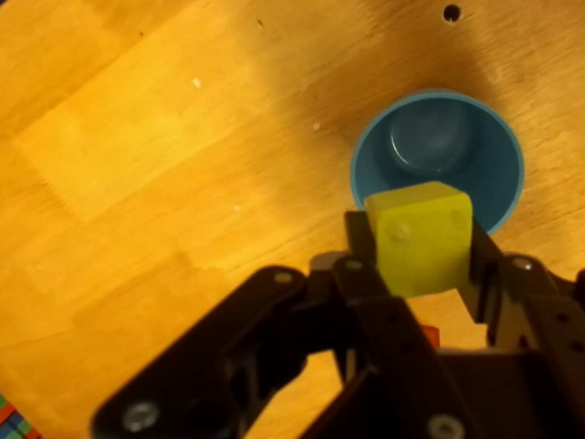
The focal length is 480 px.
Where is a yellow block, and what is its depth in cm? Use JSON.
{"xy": [422, 250], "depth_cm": 14.4}
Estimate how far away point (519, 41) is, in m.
0.274
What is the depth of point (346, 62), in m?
0.301
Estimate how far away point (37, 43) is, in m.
0.337
